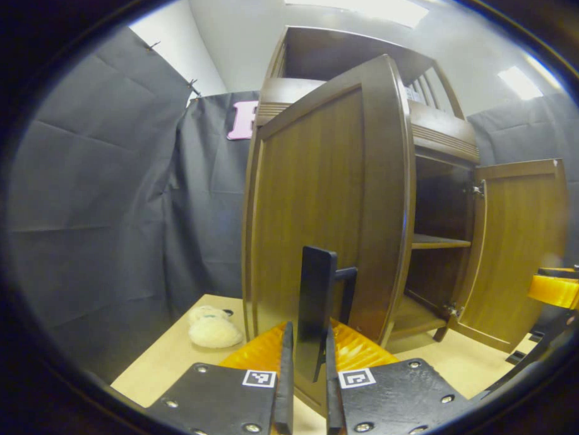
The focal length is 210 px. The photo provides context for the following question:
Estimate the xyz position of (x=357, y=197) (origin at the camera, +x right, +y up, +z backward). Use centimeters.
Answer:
(4.0, 1.3, -11.3)

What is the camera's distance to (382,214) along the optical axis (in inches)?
3.82

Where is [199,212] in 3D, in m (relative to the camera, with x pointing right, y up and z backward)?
(-0.329, 0.020, -0.690)

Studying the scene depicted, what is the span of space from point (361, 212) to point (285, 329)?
0.094m

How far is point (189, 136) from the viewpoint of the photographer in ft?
2.272

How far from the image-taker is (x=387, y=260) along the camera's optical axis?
0.302ft

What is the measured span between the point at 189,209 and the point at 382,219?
718 mm

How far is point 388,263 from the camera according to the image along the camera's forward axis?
0.299 ft

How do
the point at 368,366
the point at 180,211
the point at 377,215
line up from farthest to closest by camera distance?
the point at 180,211, the point at 377,215, the point at 368,366

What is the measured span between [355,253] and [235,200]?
0.651 m

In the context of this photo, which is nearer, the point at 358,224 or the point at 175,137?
the point at 358,224

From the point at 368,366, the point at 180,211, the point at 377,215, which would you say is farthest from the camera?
the point at 180,211

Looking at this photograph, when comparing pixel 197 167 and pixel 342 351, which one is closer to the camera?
pixel 342 351

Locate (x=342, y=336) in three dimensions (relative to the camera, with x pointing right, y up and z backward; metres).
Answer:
(0.028, -0.074, -0.090)

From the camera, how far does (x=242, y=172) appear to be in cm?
72.0

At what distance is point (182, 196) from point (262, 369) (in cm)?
74.7

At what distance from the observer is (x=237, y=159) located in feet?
2.359

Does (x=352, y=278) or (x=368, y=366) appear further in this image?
(x=352, y=278)

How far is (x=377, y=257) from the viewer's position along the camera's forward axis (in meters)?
0.098

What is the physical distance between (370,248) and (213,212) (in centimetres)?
67.8

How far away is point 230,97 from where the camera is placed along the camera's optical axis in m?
0.724

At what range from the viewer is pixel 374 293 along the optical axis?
96mm
